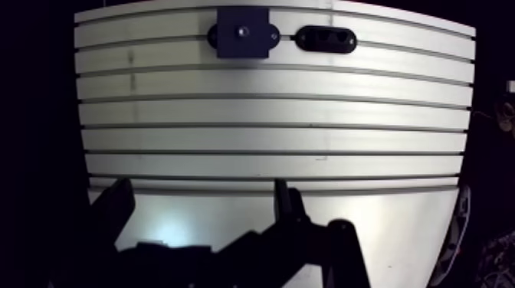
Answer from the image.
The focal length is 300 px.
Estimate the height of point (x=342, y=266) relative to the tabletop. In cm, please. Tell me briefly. It's 41.8cm up.
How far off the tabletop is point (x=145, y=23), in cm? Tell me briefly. Its height is 0.0cm.
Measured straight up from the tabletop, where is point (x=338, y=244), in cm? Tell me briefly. Its height is 40.5cm.
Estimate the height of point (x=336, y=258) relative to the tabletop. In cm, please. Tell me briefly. It's 41.3cm up.
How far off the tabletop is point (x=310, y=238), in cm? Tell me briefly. Its height is 39.1cm.
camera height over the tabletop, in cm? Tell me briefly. The camera is at 49.7cm.
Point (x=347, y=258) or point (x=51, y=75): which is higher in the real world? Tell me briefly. It's point (x=347, y=258).
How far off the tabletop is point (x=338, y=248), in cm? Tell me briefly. Its height is 40.7cm.
